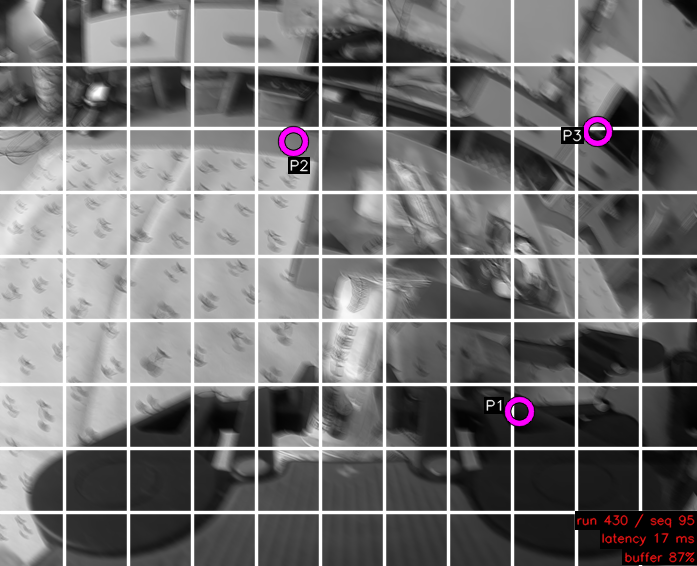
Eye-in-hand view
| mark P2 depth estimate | 36 inches |
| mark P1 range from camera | 3 inches |
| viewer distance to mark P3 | 33 inches |
